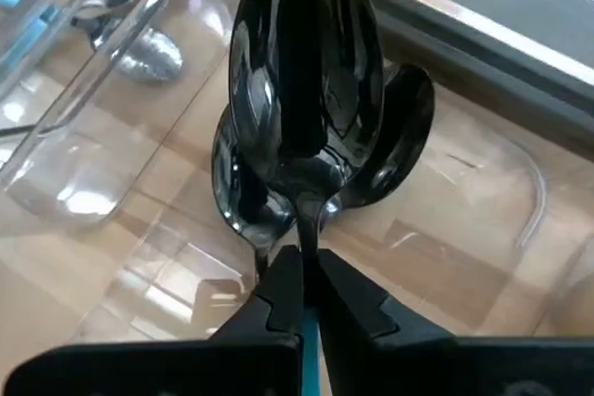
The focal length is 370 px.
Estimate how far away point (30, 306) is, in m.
0.170
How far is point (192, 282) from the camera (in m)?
0.168
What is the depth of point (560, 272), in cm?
16.3
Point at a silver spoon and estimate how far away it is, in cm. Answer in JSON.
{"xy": [305, 60], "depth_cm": 9.3}
